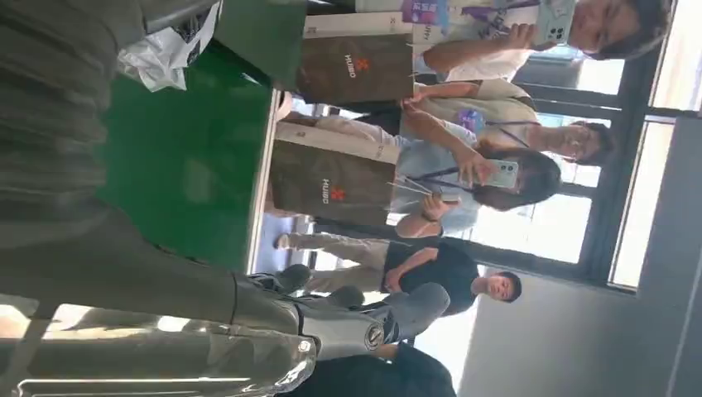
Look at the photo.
Prompt: how far the point at x=474, y=54 from the point at x=519, y=41
(in m) Answer in JSON.
Response: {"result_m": 0.125}

Prompt: Camera distance of the point at x=519, y=41 (m)? Answer in JSON.
Response: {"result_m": 0.862}

Prompt: I want to know how far the point at x=312, y=21 is from the camera. (in m) Answer in JSON.
Response: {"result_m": 1.036}

Prompt: What's the camera depth reading for the point at x=474, y=54 (m)? Answer in JSON.
Response: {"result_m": 0.961}

